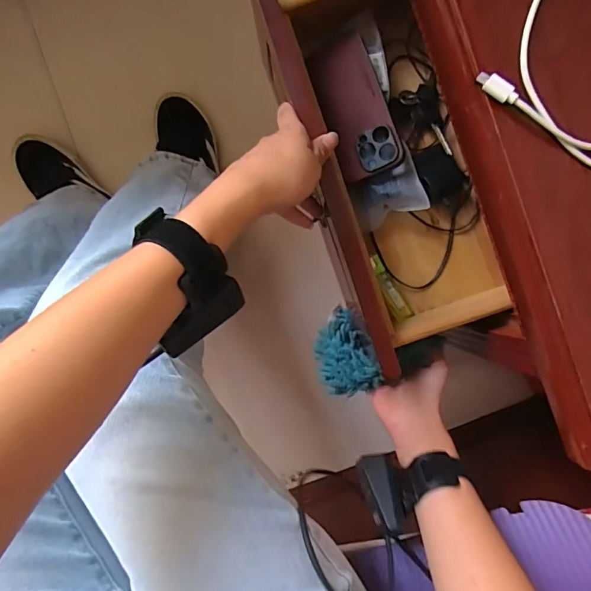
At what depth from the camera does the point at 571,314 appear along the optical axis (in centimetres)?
27.8

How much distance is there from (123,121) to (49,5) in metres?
0.22

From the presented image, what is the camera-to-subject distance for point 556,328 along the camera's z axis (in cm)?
28.2

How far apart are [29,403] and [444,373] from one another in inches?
15.38

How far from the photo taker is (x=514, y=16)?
27.2 centimetres

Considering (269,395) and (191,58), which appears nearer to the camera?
(269,395)

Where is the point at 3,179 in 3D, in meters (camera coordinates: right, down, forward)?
(-0.576, -0.229, 0.868)

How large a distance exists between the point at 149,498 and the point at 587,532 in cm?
41.2

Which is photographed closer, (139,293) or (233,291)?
(139,293)

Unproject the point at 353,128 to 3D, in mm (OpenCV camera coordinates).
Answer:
(61, -176, 463)

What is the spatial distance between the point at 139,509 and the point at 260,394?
1.768 feet

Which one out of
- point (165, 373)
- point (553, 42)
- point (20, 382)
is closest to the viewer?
point (20, 382)

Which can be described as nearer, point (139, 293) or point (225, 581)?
point (139, 293)

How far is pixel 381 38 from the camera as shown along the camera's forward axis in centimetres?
46.5

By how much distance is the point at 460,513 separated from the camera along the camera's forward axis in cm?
37.4

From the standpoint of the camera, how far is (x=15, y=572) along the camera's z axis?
1.008 ft

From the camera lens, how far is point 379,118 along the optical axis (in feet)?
1.48

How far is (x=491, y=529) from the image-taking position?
1.198 feet

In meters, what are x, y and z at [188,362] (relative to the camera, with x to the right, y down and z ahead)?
(-0.104, 0.065, 0.427)

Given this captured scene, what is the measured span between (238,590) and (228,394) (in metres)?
0.54

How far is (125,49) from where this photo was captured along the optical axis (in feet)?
2.86

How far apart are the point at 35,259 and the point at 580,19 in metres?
0.54

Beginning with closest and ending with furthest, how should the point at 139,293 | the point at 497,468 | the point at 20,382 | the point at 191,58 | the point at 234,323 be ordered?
the point at 20,382 < the point at 139,293 < the point at 497,468 < the point at 234,323 < the point at 191,58
